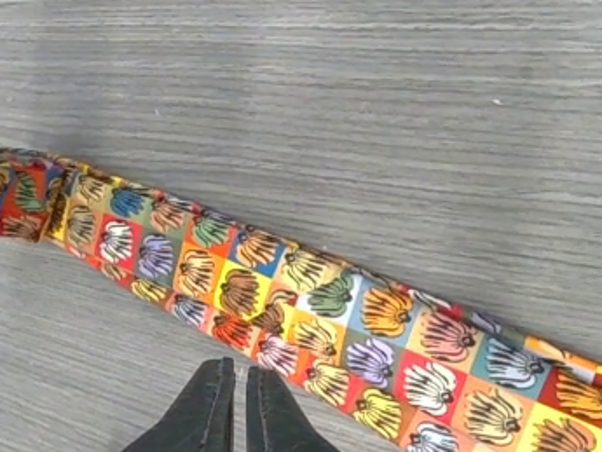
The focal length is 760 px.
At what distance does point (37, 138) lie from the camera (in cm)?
35.6

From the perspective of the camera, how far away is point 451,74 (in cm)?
26.3

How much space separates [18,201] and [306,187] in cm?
12.7

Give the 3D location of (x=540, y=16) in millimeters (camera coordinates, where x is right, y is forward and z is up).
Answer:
(75, 250, 65)

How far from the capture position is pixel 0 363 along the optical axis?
369 mm

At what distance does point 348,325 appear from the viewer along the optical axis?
0.27 m

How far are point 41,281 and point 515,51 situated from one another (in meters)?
0.23

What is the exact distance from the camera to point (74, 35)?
0.35 m

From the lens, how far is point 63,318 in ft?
1.14

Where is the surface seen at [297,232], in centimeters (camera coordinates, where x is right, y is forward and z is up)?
(-0.2, 29.0, -0.3)

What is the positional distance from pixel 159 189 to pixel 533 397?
171 mm

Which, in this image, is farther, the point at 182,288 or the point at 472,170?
the point at 182,288

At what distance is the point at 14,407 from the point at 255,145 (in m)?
0.19

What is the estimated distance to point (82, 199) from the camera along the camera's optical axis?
0.33 m

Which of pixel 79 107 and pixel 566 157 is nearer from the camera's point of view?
pixel 566 157

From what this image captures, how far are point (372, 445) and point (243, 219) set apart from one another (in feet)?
0.33

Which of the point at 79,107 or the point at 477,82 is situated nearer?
the point at 477,82

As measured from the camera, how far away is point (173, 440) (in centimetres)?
9.9

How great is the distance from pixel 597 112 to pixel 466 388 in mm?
95

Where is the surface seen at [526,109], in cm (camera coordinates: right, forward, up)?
(7.1, 25.1, 3.7)

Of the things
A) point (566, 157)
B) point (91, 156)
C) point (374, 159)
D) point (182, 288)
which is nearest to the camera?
point (566, 157)

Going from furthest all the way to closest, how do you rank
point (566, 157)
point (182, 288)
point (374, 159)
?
point (182, 288) > point (374, 159) > point (566, 157)

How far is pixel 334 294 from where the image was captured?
0.27 m
